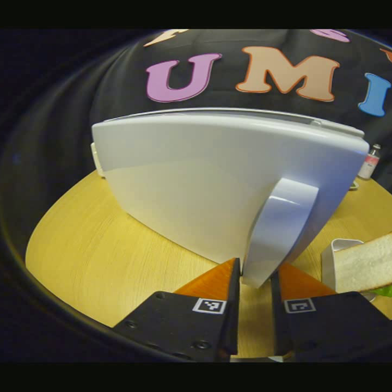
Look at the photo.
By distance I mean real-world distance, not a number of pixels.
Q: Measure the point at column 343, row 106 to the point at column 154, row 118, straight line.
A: Straight-line distance, the point at column 343, row 106 to the point at column 154, row 118: 64.8 centimetres.
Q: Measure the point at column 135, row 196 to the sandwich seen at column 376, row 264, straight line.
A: Straight-line distance, the point at column 135, row 196 to the sandwich seen at column 376, row 264: 30.7 centimetres.
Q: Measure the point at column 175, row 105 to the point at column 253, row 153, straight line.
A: Straight-line distance, the point at column 175, row 105 to the point at column 253, row 153: 65.3 centimetres.
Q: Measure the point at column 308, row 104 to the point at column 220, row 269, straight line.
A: Straight-line distance, the point at column 308, row 104 to the point at column 220, row 269: 64.2 centimetres.
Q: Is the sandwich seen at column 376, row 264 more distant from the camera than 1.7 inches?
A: Yes.
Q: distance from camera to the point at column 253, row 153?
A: The depth of the point at column 253, row 153 is 8.1 centimetres.
